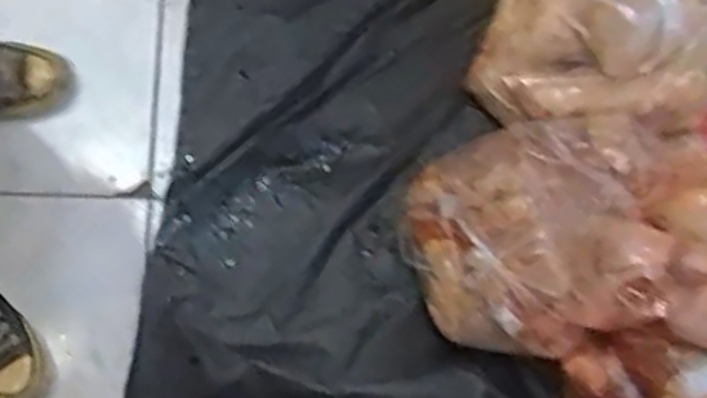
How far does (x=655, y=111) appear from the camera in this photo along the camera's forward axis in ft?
3.580

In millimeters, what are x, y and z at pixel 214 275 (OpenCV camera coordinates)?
(-175, 96, 1070)

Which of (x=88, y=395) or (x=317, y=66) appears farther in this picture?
(x=317, y=66)

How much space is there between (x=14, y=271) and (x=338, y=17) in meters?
0.537

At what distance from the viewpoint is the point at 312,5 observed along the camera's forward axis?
3.857 feet

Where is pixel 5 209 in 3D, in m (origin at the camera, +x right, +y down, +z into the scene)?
(-0.437, 0.013, 1.053)

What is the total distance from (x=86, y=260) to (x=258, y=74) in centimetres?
33.3

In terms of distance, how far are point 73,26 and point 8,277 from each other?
342 millimetres

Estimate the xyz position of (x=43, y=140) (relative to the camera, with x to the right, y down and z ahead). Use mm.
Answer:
(-397, -75, 1080)

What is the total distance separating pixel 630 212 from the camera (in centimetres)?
100.3

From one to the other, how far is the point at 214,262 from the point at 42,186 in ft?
0.786

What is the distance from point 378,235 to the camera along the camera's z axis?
42.61 inches

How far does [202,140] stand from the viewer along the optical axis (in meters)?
1.119

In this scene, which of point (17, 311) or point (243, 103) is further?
point (243, 103)

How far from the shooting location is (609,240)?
956mm

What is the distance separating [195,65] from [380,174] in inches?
11.52

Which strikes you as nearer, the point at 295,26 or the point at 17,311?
the point at 17,311

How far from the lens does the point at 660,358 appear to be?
971 millimetres

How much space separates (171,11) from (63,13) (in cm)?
14.2

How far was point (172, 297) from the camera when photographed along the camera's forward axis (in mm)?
1058

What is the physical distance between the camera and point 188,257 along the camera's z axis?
1.073 metres
